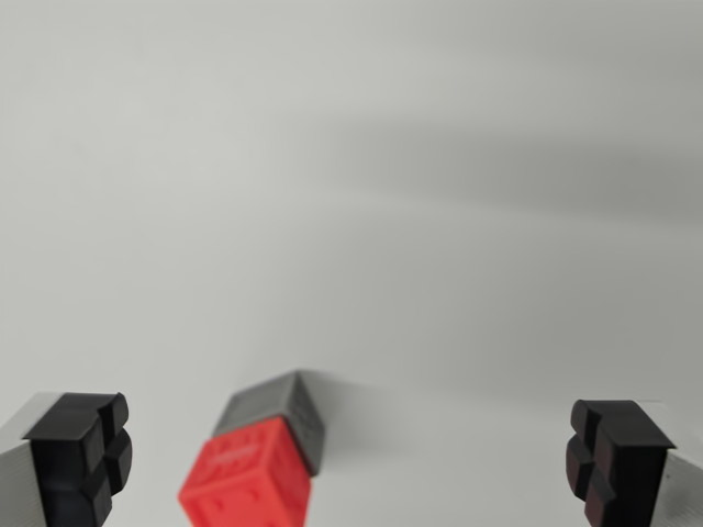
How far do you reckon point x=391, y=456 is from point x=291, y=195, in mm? 208mm.
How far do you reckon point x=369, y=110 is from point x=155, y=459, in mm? 305mm.
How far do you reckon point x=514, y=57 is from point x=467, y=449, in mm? 275mm.
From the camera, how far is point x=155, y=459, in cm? 42.8cm.
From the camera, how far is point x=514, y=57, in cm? 34.4cm.
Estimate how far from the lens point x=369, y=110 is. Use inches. 14.0in.
